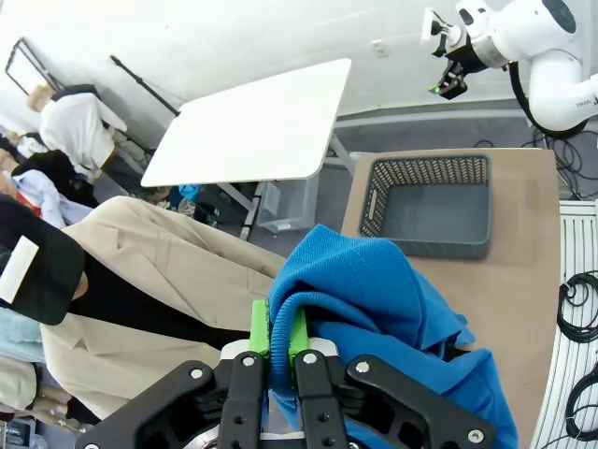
(1) Depth estimate for the surface at (x=36, y=344), please.
Solution: 4.2 ft
(2) Estimate the distance from the camera to the surface at (x=39, y=386).
Solution: 6.6 ft
(3) What's the length of the vector from the surface at (x=358, y=135) to the surface at (x=36, y=344)?
Solution: 7.8 ft
(4) Need the closer of the surface at (x=359, y=123) and the surface at (x=394, y=178) to the camera.
Solution: the surface at (x=394, y=178)
(5) Estimate the distance from the camera to the surface at (x=529, y=210).
Solution: 2.3 ft
(6) how far away is the surface at (x=358, y=135) from the camera in this shot
Solution: 7.6 ft
